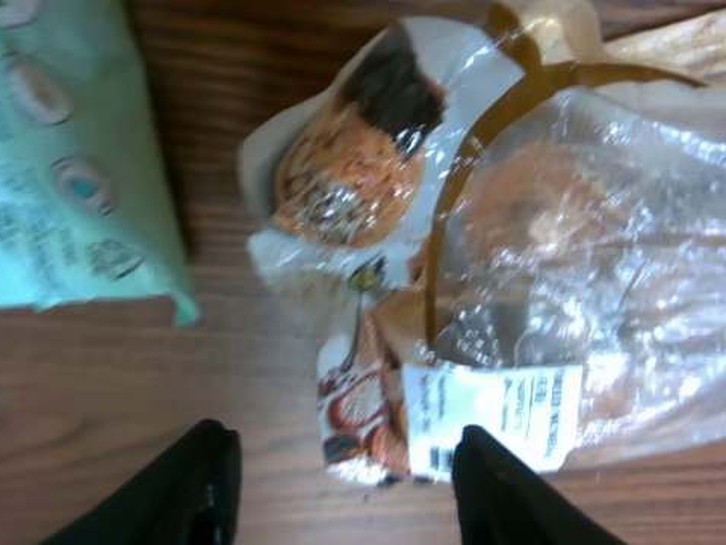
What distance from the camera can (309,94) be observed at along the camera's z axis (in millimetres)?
109

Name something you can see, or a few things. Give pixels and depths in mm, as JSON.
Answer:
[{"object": "label", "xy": [499, 417], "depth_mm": 115}]

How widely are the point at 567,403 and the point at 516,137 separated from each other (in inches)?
2.47

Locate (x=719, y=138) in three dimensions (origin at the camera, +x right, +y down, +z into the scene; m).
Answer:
(0.064, -0.024, 0.091)

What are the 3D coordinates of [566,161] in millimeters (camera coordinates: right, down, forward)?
(37, -20, 90)

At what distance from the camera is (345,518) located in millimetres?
195

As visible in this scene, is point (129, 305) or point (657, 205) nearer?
point (657, 205)

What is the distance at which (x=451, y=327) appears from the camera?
10.6cm

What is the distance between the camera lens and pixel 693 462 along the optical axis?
0.589 feet

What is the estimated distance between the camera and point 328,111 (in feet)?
0.266

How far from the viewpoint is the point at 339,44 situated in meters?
0.103

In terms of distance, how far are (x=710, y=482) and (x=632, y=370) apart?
11.7 cm

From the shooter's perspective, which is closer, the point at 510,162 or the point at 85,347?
the point at 510,162

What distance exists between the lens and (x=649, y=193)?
9.3 cm

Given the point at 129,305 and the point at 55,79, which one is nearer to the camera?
the point at 55,79

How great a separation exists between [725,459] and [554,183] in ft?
0.501

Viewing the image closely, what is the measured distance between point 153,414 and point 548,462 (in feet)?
0.402

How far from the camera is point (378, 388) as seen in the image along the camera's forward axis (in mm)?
118
